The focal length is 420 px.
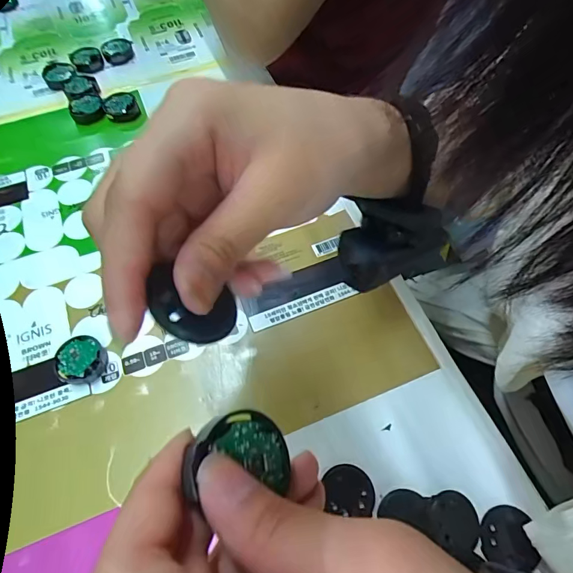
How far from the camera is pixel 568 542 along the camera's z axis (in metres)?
0.18

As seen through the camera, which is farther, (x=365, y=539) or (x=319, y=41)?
(x=319, y=41)

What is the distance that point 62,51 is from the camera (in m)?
0.43

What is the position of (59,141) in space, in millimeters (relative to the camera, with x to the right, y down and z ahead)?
(-200, -128, 366)

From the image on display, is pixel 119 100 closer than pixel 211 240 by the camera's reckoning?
No

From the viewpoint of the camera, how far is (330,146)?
0.14 meters

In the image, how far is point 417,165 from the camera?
20.6 cm

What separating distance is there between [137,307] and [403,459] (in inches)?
7.33

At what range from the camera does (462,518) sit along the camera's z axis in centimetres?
21.6

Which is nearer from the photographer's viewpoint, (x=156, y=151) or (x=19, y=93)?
(x=156, y=151)

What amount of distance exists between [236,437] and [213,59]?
418 mm

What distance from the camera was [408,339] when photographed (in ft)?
0.92

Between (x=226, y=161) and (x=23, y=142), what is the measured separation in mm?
321

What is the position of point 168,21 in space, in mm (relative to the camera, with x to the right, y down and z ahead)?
(-131, -293, 459)

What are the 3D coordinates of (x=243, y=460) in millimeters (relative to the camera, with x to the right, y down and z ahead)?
(-12, 48, 114)

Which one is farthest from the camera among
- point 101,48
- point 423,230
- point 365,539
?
point 101,48

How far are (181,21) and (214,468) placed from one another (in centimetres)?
49.6

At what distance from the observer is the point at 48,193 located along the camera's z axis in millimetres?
338

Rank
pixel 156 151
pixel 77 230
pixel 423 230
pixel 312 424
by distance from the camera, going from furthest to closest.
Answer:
pixel 77 230 → pixel 312 424 → pixel 423 230 → pixel 156 151

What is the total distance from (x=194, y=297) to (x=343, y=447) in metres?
0.17

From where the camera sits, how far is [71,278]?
0.30m

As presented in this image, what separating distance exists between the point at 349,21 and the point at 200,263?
0.42 metres

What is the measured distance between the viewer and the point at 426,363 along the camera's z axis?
27.3 centimetres
